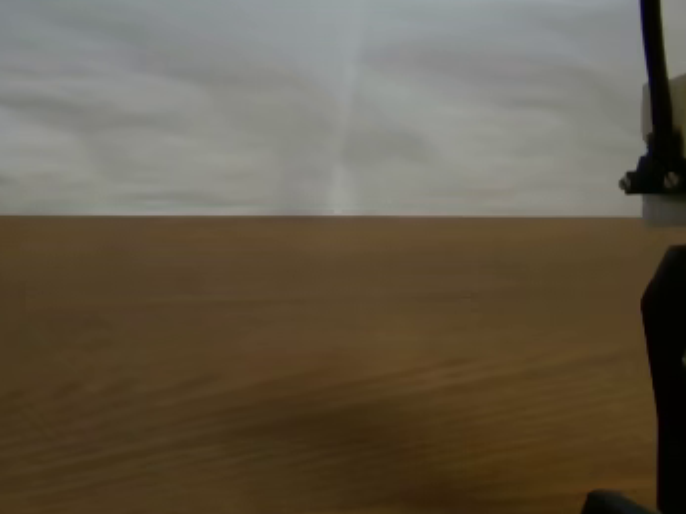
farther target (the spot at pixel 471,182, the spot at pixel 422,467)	the spot at pixel 471,182
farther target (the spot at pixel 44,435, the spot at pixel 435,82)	the spot at pixel 435,82
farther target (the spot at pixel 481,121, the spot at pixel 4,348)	the spot at pixel 481,121
